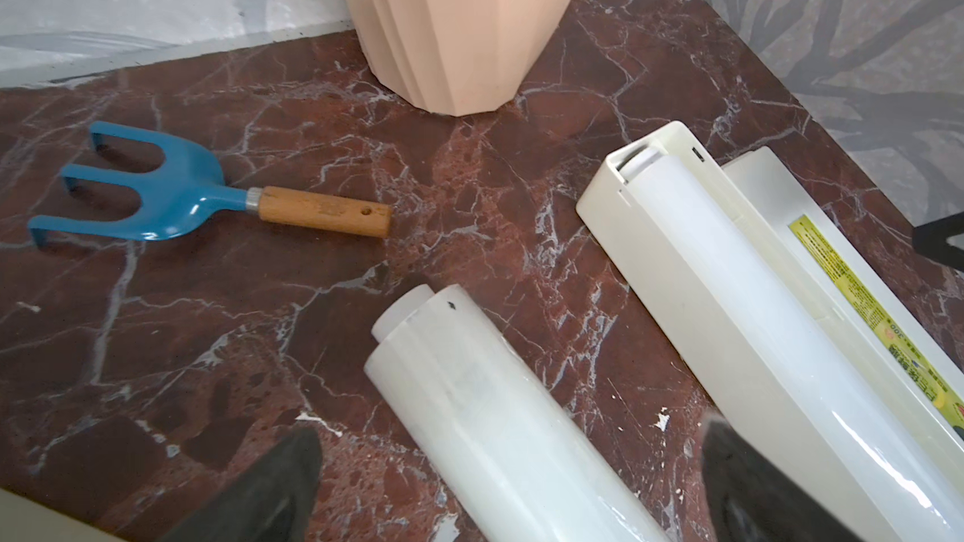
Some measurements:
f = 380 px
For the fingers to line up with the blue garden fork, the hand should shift 7.9 in to the left.
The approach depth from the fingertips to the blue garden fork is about 6.2 in.
